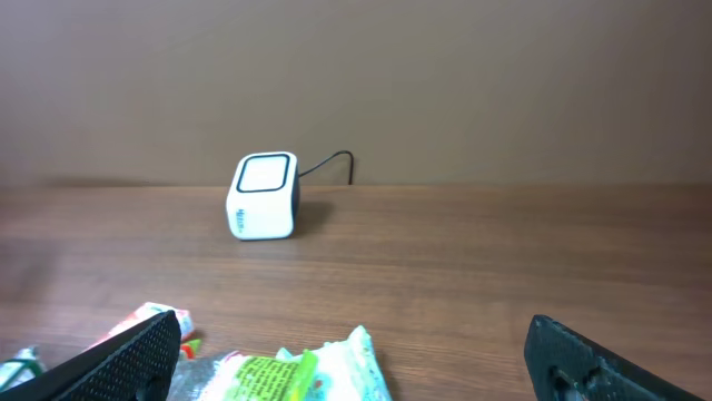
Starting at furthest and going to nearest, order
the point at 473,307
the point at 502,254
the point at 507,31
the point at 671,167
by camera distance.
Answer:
the point at 671,167
the point at 507,31
the point at 502,254
the point at 473,307

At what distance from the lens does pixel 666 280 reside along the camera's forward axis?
1.194 ft

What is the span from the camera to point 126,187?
0.738m

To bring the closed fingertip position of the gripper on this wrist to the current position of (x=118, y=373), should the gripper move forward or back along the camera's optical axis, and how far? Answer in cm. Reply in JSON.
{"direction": "back", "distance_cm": 2.4}

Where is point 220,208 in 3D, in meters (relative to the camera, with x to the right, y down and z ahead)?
(-0.220, 0.016, 0.603)

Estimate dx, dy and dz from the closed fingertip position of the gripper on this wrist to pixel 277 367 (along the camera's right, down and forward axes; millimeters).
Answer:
(-53, 83, 159)

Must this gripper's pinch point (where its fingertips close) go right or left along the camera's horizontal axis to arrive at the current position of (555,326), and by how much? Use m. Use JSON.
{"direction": "right", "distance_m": 0.047}

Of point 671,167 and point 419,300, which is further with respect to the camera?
point 671,167

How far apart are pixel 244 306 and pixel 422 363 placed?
0.632ft

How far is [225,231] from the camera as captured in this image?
53.3cm

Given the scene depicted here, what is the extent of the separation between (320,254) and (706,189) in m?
0.570

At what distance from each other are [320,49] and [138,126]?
1.266 ft

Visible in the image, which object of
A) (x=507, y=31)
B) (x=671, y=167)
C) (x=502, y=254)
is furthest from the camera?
(x=671, y=167)

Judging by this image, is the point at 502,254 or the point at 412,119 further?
the point at 412,119

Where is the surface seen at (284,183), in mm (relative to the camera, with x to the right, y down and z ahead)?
(-95, -22, 501)

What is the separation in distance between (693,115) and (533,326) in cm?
62.8

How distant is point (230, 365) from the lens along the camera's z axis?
25.6 cm

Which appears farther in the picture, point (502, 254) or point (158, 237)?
point (158, 237)

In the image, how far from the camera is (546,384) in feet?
0.279

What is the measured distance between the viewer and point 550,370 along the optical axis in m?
0.083

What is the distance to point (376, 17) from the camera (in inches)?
20.67

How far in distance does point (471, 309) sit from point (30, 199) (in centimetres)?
84.1

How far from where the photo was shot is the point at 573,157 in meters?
0.566

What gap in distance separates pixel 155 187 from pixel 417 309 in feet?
1.959

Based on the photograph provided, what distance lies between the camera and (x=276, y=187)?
1.630ft

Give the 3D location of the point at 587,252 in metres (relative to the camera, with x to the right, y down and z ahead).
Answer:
(0.273, 0.061, 0.416)

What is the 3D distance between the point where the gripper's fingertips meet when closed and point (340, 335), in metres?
0.258
